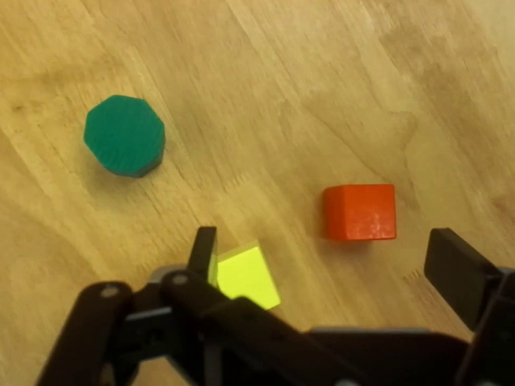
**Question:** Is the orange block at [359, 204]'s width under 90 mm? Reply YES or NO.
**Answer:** YES.

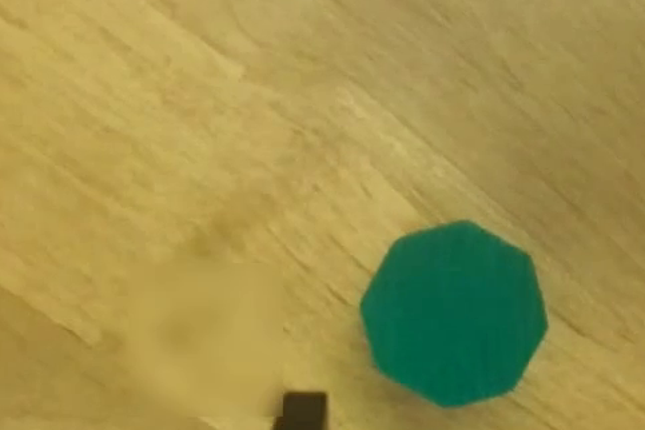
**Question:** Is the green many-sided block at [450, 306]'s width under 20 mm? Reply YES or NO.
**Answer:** NO.

